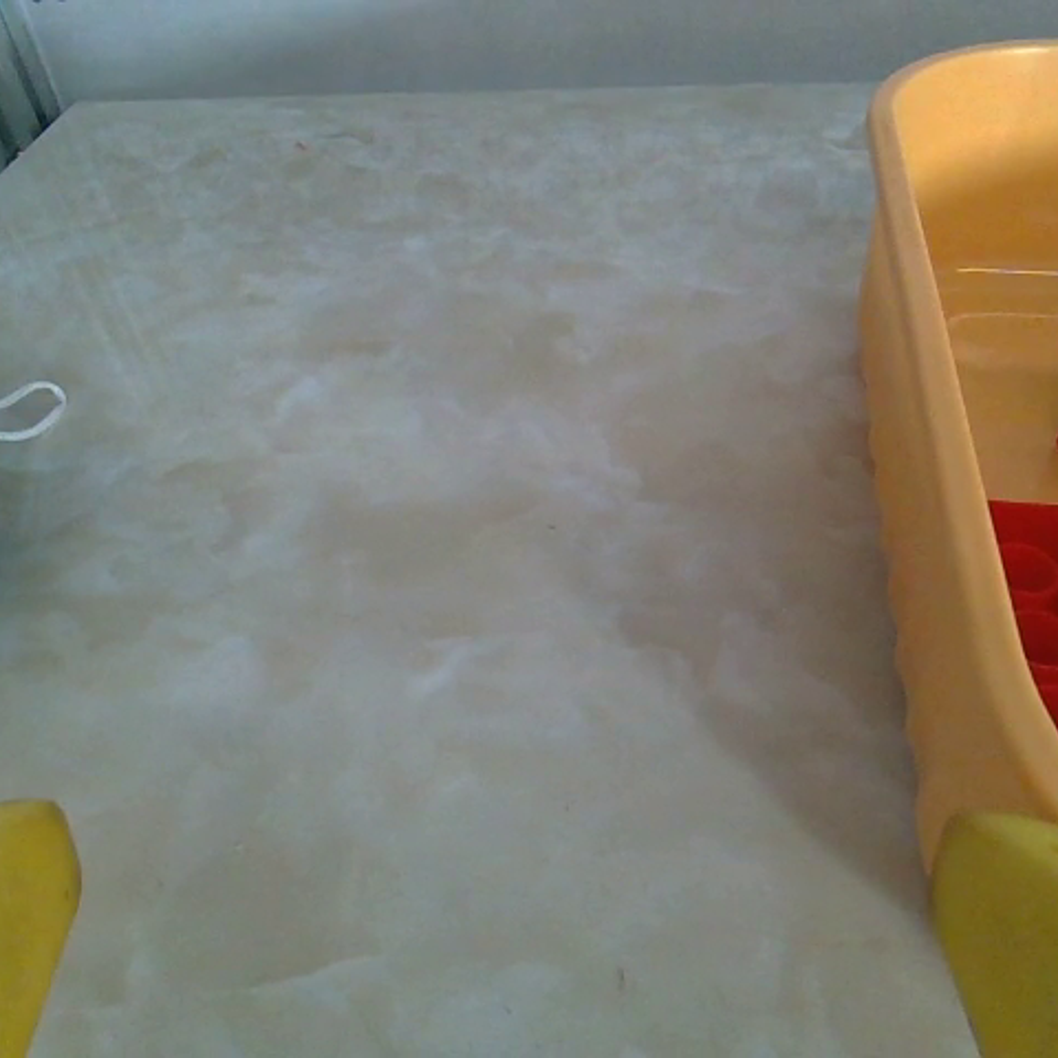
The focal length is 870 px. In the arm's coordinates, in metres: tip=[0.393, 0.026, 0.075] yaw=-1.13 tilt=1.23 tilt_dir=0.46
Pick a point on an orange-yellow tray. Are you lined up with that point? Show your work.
Orange-yellow tray: at (1045, 170)
Spot straight below the gripper: (513, 1021)
Error right in the image ≈ 0.138 m
Error up in the image ≈ 0.179 m
Image right, in the arm's axes = (cos(yaw), sin(yaw)) = (cos(-1.13), sin(-1.13)) = (0.427, -0.904)
Image up, in the arm's axes = (-sin(yaw), cos(yaw)) = (0.904, 0.427)
Move = error right * image right + error up * image up = 0.138 * (0.427, -0.904) + 0.179 * (0.904, 0.427) = (0.221, -0.048) m
New position = tip + move = (0.393, 0.026) + (0.221, -0.048) = (0.614, -0.022) m
Length of the move = sqrt(0.221^2 + (-0.048)^2) = 0.226 m
Lined up (within 0.02 m)? 0.226 >= 0.02, so no
